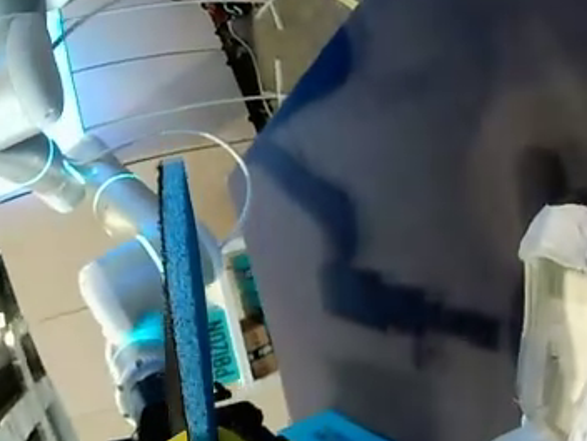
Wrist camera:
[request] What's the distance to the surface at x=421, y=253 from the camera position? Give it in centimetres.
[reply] 43.3 cm
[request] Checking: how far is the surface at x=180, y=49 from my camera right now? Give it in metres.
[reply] 2.283 m
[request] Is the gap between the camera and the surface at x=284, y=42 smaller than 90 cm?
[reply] No
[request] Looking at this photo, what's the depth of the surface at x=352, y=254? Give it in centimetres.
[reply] 57.3 cm
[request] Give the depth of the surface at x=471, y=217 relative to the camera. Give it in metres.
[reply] 0.354 m
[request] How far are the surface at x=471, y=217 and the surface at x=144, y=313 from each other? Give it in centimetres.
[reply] 38.1 cm
